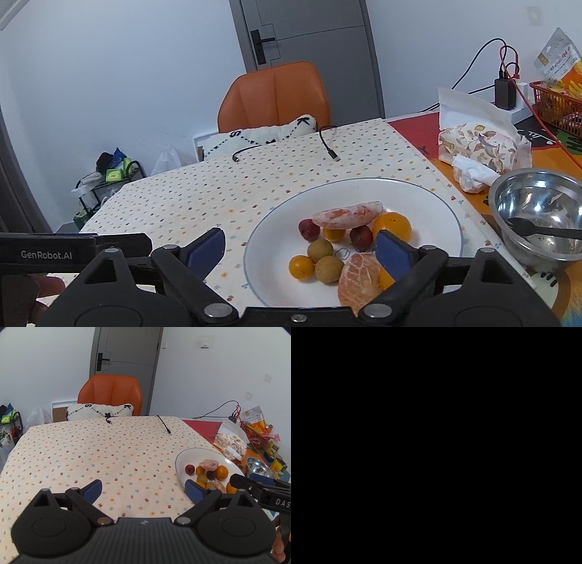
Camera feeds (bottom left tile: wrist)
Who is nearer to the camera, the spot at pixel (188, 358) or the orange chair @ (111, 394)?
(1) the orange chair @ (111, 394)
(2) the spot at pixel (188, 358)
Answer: (1)
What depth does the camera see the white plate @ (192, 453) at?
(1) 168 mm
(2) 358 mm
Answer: (2)
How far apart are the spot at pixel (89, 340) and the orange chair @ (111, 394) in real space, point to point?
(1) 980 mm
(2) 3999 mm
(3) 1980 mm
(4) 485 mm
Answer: (1)
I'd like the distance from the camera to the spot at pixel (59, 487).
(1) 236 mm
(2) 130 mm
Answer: (1)
